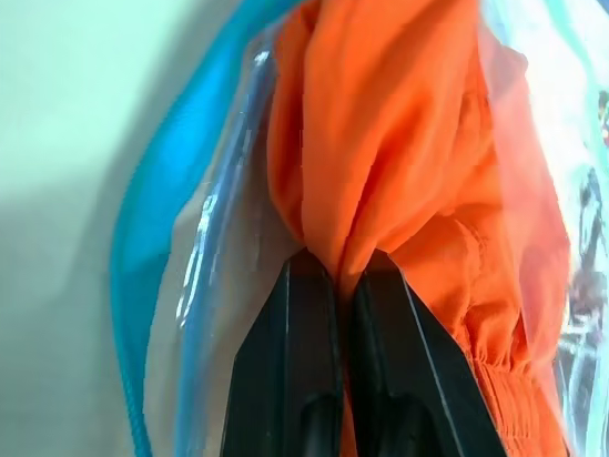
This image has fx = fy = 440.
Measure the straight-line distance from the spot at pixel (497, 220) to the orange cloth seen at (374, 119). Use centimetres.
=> 6.6 centimetres
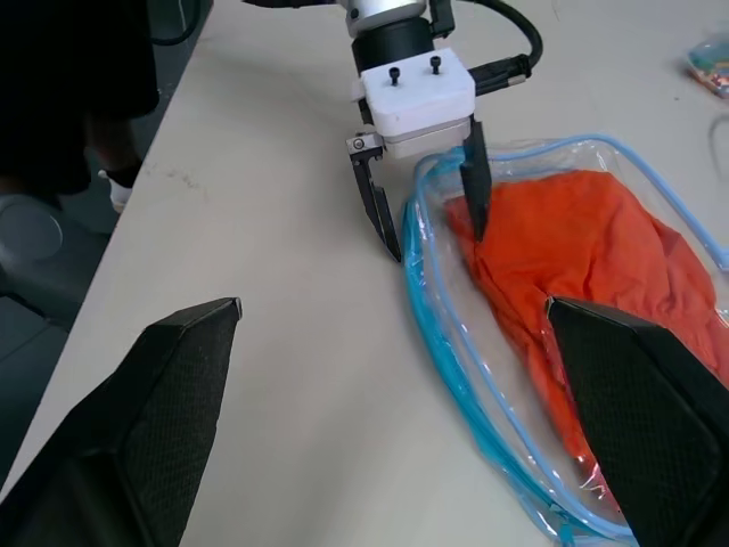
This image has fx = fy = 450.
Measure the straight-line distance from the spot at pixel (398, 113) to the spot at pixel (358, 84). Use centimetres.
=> 4.4 centimetres
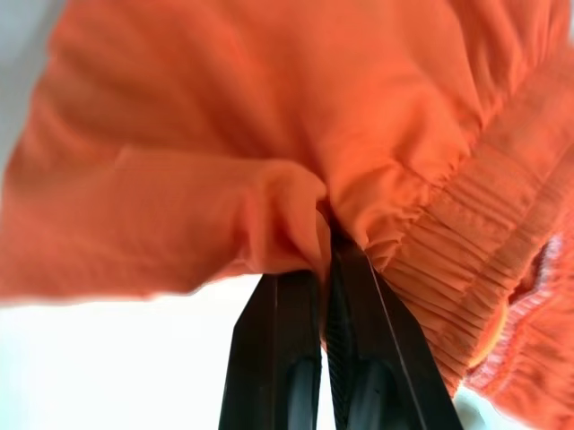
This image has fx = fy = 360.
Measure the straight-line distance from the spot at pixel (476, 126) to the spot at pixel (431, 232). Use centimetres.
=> 3.6 centimetres
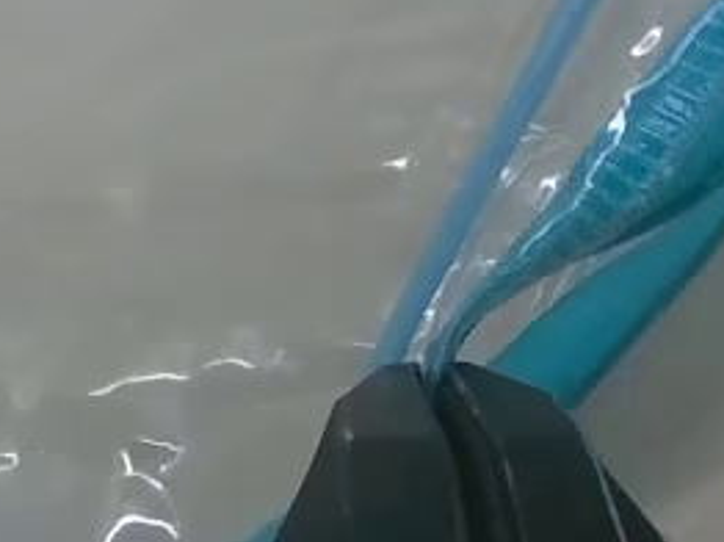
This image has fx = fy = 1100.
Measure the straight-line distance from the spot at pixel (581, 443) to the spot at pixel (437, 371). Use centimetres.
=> 1.9 centimetres
